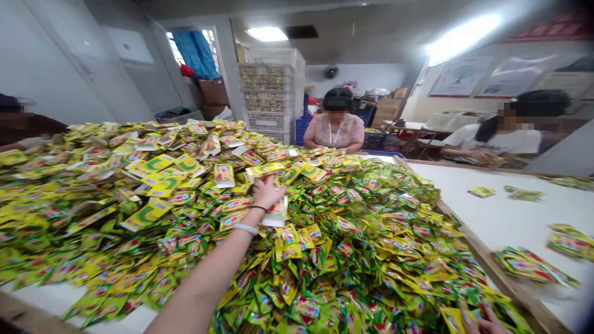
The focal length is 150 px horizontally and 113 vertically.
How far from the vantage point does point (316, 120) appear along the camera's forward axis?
46.52 inches

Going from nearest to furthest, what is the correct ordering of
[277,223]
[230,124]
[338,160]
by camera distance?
[277,223] < [338,160] < [230,124]

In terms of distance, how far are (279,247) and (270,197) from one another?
157mm

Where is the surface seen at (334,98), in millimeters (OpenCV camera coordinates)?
(209, -544, 885)

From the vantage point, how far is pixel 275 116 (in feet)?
6.154

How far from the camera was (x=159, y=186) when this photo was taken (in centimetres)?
47.0

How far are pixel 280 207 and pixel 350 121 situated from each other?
1.001 metres

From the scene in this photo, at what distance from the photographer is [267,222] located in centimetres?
38.7

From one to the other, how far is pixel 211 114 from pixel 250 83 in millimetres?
1471

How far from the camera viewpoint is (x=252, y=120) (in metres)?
1.935

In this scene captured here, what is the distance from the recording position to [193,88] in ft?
8.083

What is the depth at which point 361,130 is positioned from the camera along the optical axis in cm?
112.0

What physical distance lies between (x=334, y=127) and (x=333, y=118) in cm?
9.2

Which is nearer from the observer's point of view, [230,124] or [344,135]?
[230,124]

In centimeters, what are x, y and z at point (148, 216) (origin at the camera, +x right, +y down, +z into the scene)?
(-44.7, 19.6, 42.8)

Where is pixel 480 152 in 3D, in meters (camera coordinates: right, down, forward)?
(1.207, -0.116, 0.974)

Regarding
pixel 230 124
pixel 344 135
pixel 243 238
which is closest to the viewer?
pixel 243 238

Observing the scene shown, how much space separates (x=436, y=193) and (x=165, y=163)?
1.090 metres

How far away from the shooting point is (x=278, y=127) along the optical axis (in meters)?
1.986

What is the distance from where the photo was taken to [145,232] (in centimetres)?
42.5

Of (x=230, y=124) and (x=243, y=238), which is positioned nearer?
(x=243, y=238)

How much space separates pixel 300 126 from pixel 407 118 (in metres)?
3.945

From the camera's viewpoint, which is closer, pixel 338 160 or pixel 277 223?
pixel 277 223
